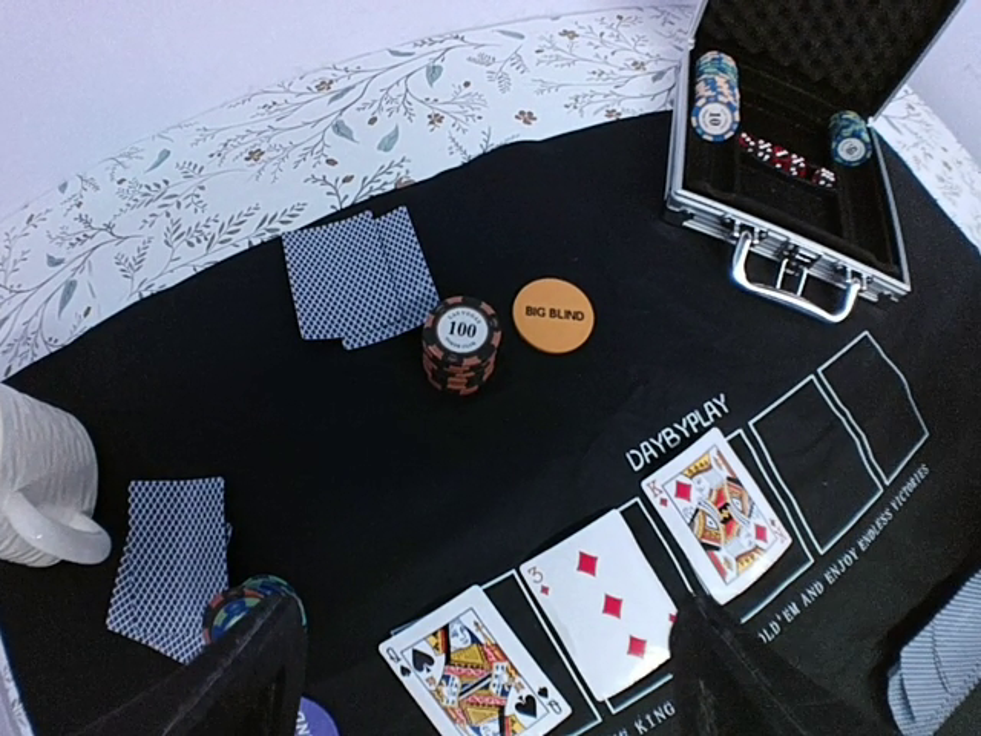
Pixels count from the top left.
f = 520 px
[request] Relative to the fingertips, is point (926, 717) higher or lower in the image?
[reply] Lower.
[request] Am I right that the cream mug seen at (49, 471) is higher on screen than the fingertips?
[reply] Yes.
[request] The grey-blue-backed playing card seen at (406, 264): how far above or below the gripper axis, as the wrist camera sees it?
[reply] Up: 0.7 centimetres.
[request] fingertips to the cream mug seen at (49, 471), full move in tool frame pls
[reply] Left: 22.8 centimetres, down: 5.2 centimetres and forward: 9.6 centimetres.
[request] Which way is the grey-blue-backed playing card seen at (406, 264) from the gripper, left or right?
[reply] Left.
